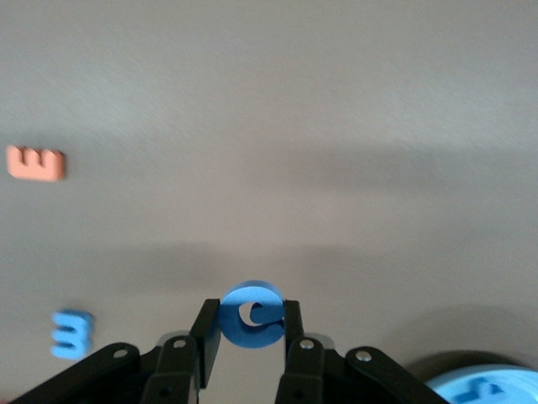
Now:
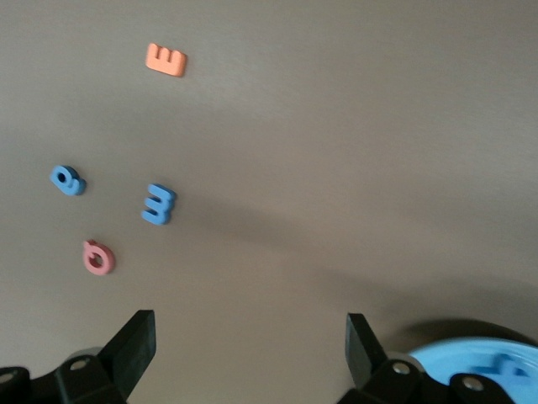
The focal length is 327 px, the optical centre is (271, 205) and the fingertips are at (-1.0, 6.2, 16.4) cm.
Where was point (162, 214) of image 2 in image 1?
[80, 345]
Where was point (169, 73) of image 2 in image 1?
[45, 180]
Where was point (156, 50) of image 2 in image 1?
[20, 155]
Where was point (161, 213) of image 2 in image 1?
[79, 344]
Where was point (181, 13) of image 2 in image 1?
[42, 103]
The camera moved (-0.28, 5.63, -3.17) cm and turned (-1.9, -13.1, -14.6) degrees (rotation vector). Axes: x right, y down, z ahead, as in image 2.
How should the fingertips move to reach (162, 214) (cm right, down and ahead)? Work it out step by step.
Same point in image 1: (80, 345)
Lens distortion: small
Corrected for the turn = (80, 345) rotated by (1.9, 13.1, 14.6) degrees = (147, 281)
Parallax in y = 281 - 214 = 67 px
Pixels from centre = 281 - 205 = 76 px
Depth = (focal length * move down - pixels from centre * move ahead) / parallax = (327 * 5.63 - 76 * (-3.17)) / 67 = (1841.01 - (-240.92)) / 67 = 2081.93 / 67 = 31.1 cm
Right of the camera = (x - centre x) * depth / focal length = (162 - 271) * 31.1 / 327 = -10.4 cm
Down from the camera = (y - centre y) * depth / focal length = (214 - 205) * 31.1 / 327 = 0.9 cm
From the fingertips = (right, down, depth) - fingertips = (-10.4, 0.9, 31.1) - (-1.0, 6.2, 16.4) = (-9.4, -5.3, 14.7) cm
If I closed now, would that point be between the fingertips? no
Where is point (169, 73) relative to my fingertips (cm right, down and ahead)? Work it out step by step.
Same point in image 1: (45, 180)
Lens distortion: small
Corrected for the turn = (45, 180) rotated by (1.9, 13.1, 14.6) degrees = (153, 131)
Parallax in y = 131 - 73 = 58 px
Pixels from centre = 131 - 205 = -74 px
Depth = (focal length * move down - pixels from centre * move ahead) / parallax = (327 * 5.63 - (-74) * (-3.17)) / 58 = (1841.01 - 234.58) / 58 = 1606.43 / 58 = 27.7 cm
Right of the camera = (x - centre x) * depth / focal length = (169 - 271) * 27.7 / 327 = -8.6 cm
Down from the camera = (y - centre y) * depth / focal length = (73 - 205) * 27.7 / 327 = -11.2 cm
From the fingertips = (right, down, depth) - fingertips = (-8.6, -11.2, 27.7) - (-1.0, 6.2, 16.4) = (-7.6, -17.4, 11.3) cm
If I closed now, would that point be between the fingertips? no
